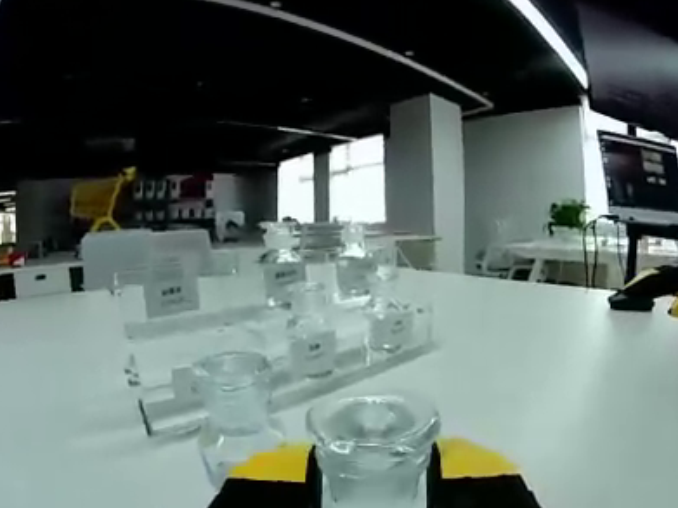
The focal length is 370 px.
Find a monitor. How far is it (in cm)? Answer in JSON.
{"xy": [640, 167], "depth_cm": 81.7}
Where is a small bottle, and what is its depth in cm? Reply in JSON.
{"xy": [312, 340], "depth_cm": 33.1}
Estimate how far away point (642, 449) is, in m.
0.182
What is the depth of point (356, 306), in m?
0.399
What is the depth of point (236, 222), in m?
5.214
